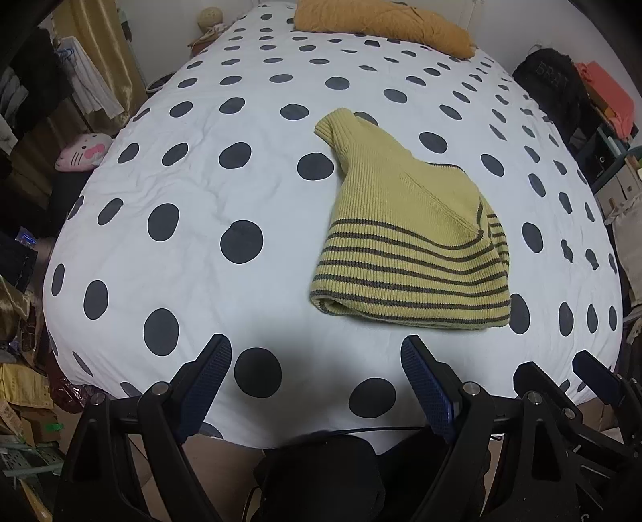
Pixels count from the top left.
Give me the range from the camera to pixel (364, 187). Approximately 32.6 cm
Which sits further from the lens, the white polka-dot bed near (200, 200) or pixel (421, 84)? Pixel (421, 84)
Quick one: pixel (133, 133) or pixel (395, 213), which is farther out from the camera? Pixel (133, 133)
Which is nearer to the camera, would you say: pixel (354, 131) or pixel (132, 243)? Pixel (132, 243)
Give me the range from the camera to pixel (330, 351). Approximately 27.8 cm
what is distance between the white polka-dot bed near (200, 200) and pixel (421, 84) Approximately 64.3 cm
